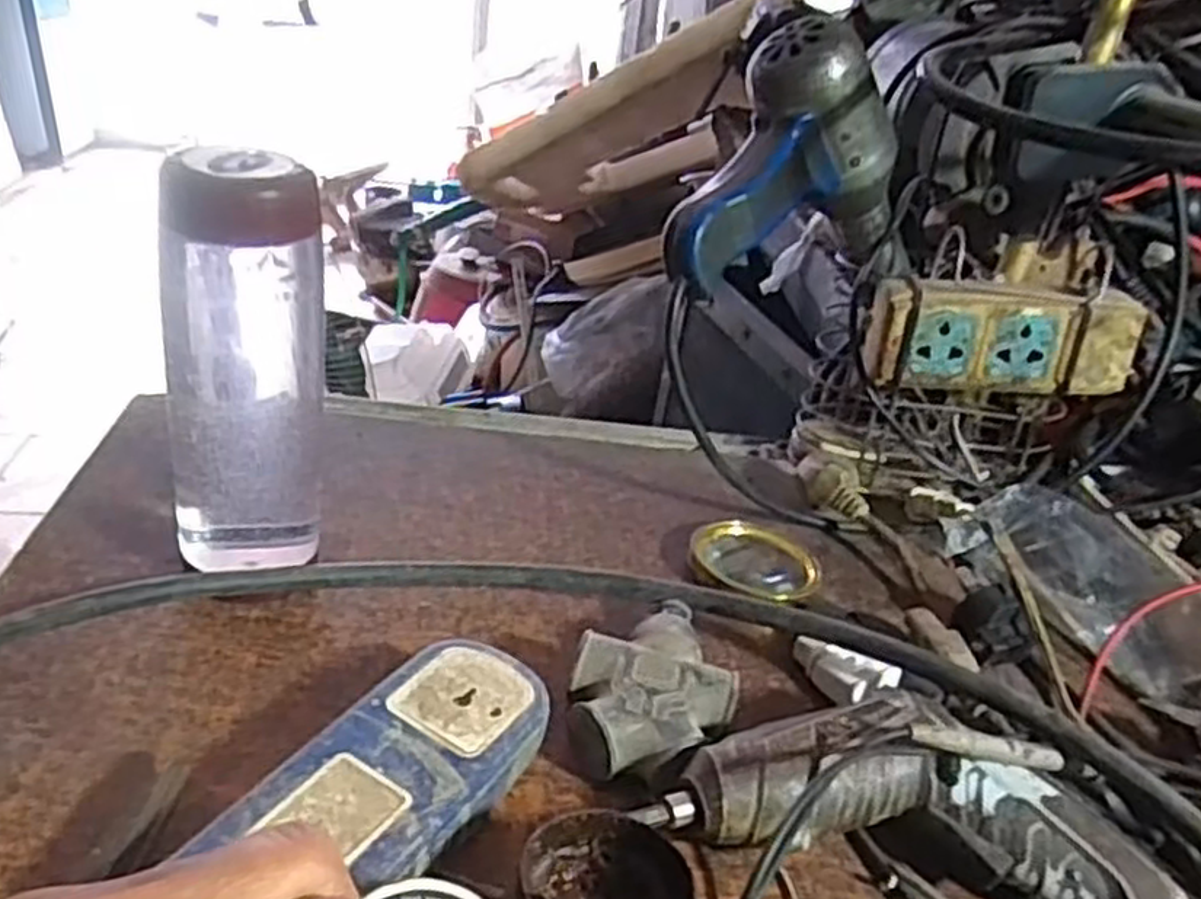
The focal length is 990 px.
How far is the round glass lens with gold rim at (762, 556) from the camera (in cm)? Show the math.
Endpoints: (689, 539), (821, 582)
Physical size ≈ 7.4 cm
Size in pixels = √((821 − 689)² + (582 − 539)²) = 139 px
Distance from the camera = focal length × physical size ÷ size in pixels = 990 × 7.4 ÷ 139 = 52.7 cm
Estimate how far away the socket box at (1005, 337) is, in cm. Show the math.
Endpoints: (864, 333), (1140, 344)
Physical size ≈ 15.3 cm
Size in pixels = √((1140 − 864)² + (344 − 333)²) = 276 px
Distance from the camera = focal length × physical size ÷ size in pixels = 990 × 15.3 ÷ 276 = 54.9 cm
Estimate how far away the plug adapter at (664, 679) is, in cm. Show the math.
Endpoints: (568, 736), (738, 676)
Physical size ≈ 7.8 cm
Size in pixels = √((738 − 568)² + (736 − 676)²) = 180 px
Distance from the camera = focal length × physical size ÷ size in pixels = 990 × 7.8 ÷ 180 = 42.9 cm
